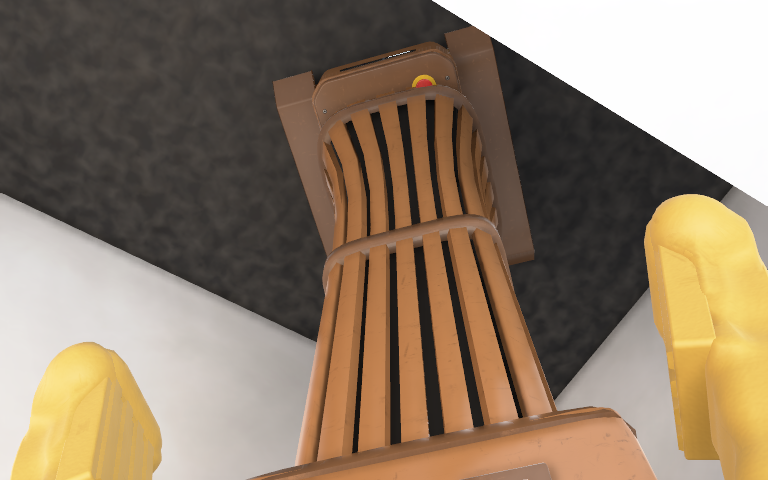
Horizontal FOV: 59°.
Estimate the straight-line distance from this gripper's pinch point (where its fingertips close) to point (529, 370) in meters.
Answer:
0.518

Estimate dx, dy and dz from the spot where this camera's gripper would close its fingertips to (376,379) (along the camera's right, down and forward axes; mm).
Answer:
(-8, 116, 514)

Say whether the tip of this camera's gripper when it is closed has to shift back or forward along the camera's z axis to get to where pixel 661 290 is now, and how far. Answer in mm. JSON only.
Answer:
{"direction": "back", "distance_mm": 29}

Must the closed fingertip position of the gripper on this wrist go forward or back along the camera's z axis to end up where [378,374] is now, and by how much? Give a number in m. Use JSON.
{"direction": "forward", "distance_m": 0.520}

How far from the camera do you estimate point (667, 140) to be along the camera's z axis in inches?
31.81

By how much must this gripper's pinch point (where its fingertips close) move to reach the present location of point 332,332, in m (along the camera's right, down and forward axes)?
(-0.060, 0.089, 0.648)

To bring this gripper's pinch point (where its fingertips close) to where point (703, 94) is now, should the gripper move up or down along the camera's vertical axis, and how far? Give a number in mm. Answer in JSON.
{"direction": "up", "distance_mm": 187}

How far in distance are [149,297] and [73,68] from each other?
542mm

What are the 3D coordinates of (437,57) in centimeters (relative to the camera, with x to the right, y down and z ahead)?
(10.3, -35.1, 130.1)

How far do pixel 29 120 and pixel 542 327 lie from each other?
1350 millimetres

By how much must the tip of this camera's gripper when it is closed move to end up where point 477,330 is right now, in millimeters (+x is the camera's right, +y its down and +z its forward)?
(94, 73, 546)

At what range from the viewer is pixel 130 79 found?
1514mm

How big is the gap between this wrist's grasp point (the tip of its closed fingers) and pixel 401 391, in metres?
0.500

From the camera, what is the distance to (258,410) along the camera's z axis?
1463mm

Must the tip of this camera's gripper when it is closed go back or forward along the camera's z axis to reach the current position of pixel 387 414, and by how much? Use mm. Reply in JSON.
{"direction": "forward", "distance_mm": 468}

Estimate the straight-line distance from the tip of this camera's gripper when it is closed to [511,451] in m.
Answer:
0.394

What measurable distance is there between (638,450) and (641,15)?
0.496 metres

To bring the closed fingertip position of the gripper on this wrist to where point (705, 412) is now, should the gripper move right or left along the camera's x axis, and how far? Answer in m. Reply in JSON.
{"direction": "right", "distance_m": 0.045}

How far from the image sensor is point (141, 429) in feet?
0.433

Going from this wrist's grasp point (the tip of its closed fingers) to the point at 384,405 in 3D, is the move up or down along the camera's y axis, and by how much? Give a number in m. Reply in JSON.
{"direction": "down", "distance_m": 0.131}
